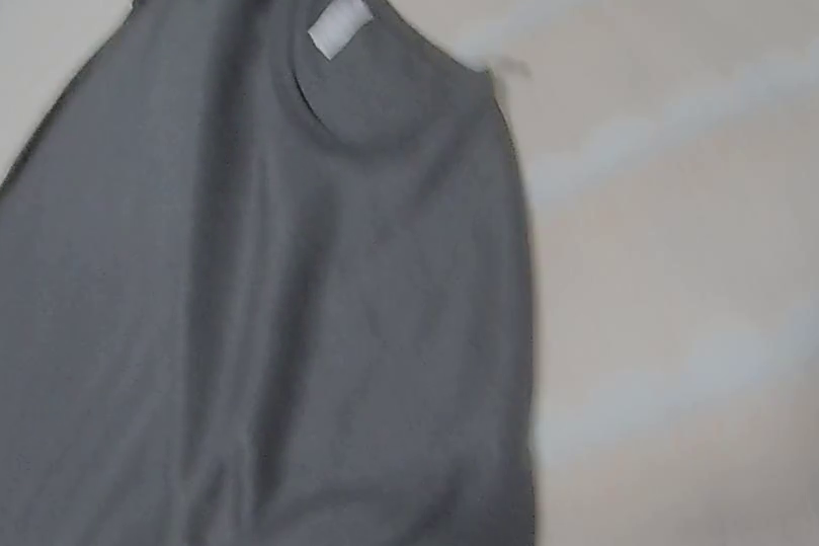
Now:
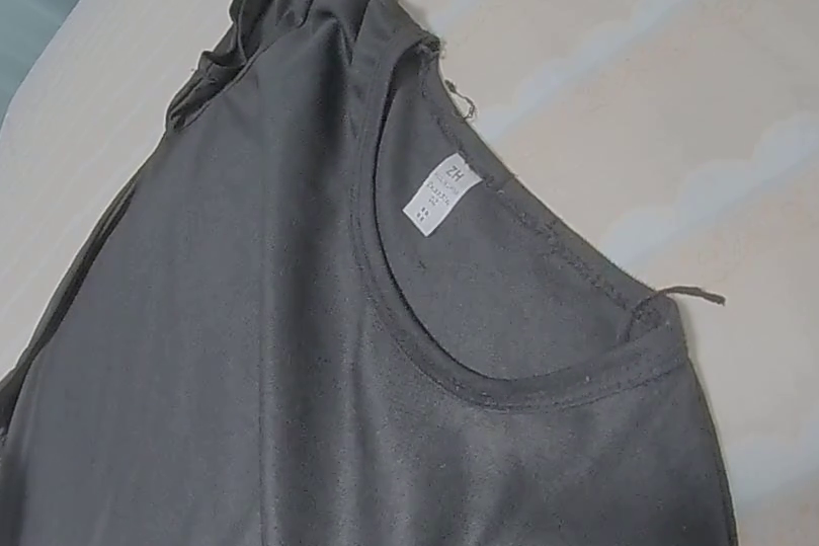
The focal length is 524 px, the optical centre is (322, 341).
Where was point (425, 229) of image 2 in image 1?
[326, 52]
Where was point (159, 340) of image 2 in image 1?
[107, 168]
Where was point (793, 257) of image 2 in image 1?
[588, 41]
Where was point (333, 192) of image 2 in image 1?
[260, 33]
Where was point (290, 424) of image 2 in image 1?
[206, 198]
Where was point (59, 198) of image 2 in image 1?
[23, 79]
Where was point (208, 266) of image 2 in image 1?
[154, 103]
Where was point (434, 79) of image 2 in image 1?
out of view
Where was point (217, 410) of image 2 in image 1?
[150, 208]
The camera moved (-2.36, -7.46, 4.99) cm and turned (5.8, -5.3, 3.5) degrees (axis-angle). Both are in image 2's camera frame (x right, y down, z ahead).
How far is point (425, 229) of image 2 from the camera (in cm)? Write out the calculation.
In image 1: (326, 52)
Lens distortion: too large to triangulate
Depth by eye ≈ 19.9 cm
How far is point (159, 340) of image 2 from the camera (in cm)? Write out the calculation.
In image 1: (107, 168)
Lens distortion: too large to triangulate
Depth by eye ≈ 30.5 cm
